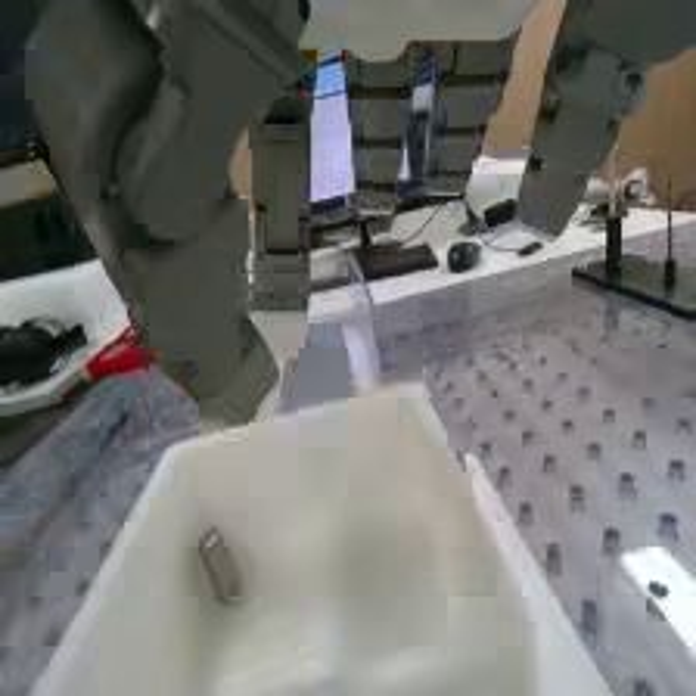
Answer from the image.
* **the white container at column 349, row 467 distance from viewpoint:** 177 mm
* **true distance the bearing at column 222, row 567 to the white container at column 349, row 467:** 59 mm
* **pixel column 436, row 442 vs pixel column 573, row 498 nearer:** pixel column 436, row 442
* **proximity winner pixel column 281, row 660 vs pixel column 85, row 529:** pixel column 281, row 660
* **larger camera distance pixel column 582, row 635 or the bearing at column 222, row 567:** the bearing at column 222, row 567
